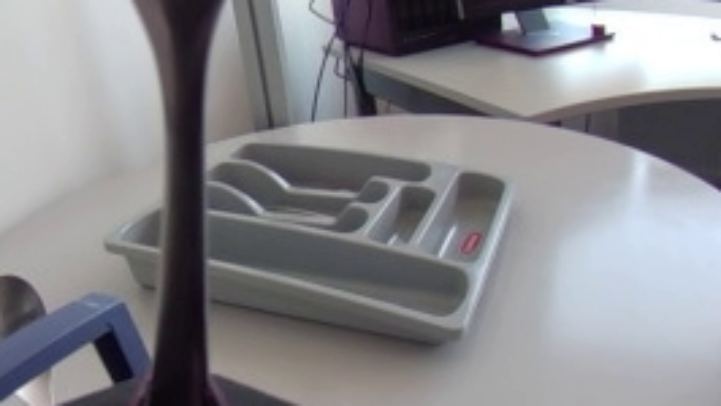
Relative to the camera, is point (58, 272) farther off than point (665, 117)? Reply YES or NO.
NO
Relative to the camera, is point (478, 242) farther off than point (275, 131)? Reply YES or NO.
NO
Relative to the camera, is point (448, 374) farther off than point (676, 4)? Reply YES or NO.
NO
depth from camera for point (643, 87)
109.7cm
Tell me how far it is between point (643, 87) and point (478, 242).
69.3cm
Checking: how far is point (448, 374) from point (58, 272)?
45.0cm
